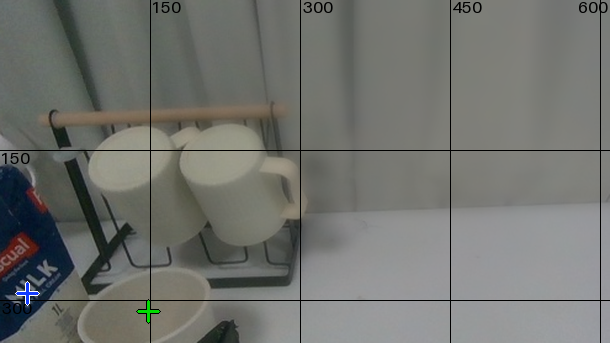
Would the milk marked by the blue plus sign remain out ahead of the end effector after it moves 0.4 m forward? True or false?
false
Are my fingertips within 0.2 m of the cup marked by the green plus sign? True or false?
false
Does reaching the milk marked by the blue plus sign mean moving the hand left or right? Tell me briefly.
From what I can see, left.
